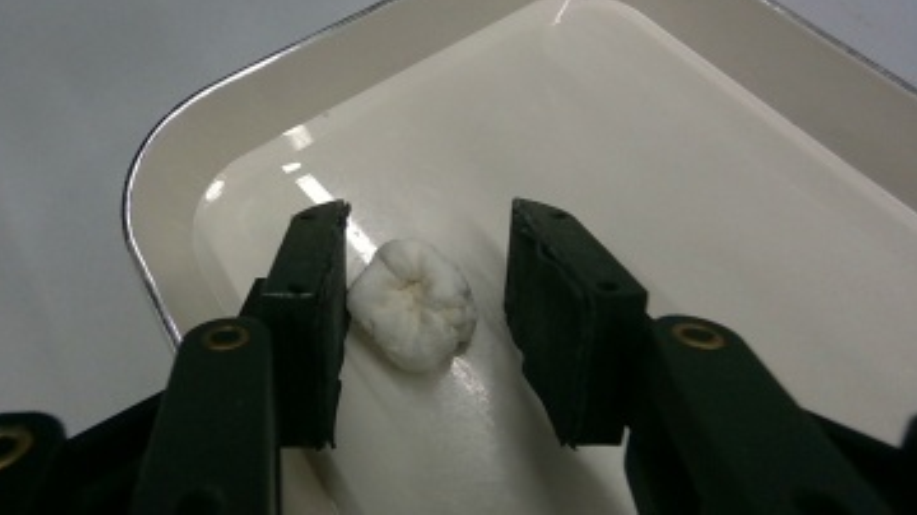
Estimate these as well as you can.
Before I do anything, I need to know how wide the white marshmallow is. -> About 0.022 m
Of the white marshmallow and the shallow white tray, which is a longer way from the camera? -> The shallow white tray
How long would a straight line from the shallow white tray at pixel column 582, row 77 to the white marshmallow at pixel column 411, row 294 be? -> About 0.080 m
